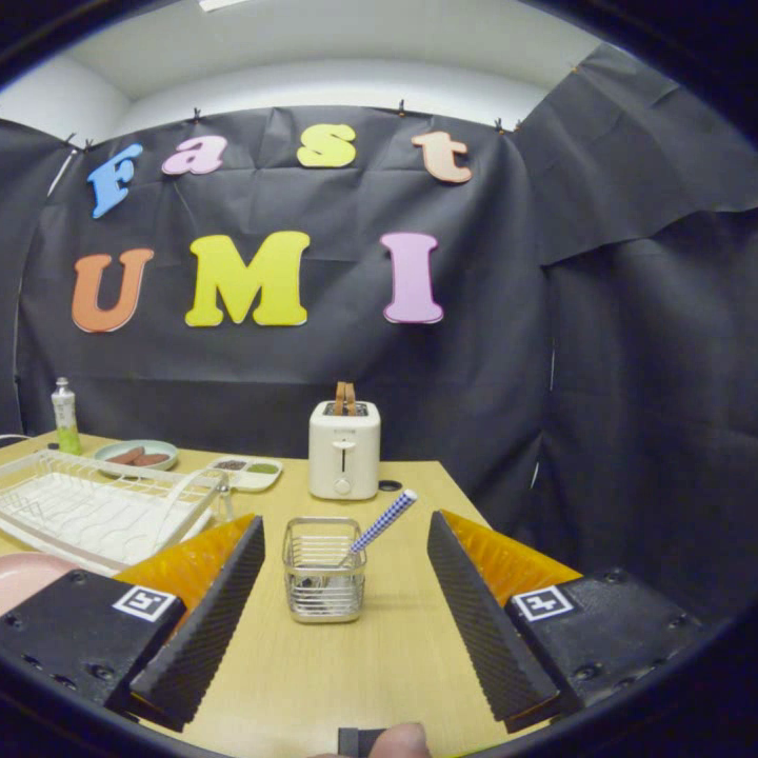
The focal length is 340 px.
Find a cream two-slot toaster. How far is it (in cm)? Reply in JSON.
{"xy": [343, 435], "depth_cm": 55.0}
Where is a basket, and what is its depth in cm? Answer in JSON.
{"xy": [324, 570], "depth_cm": 25.1}
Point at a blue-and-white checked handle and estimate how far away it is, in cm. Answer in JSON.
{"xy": [404, 501], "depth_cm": 23.8}
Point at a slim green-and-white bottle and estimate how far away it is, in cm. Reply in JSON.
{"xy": [62, 398], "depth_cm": 56.9}
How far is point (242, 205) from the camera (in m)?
0.85
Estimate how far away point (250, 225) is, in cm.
85.8
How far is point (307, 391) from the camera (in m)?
0.90
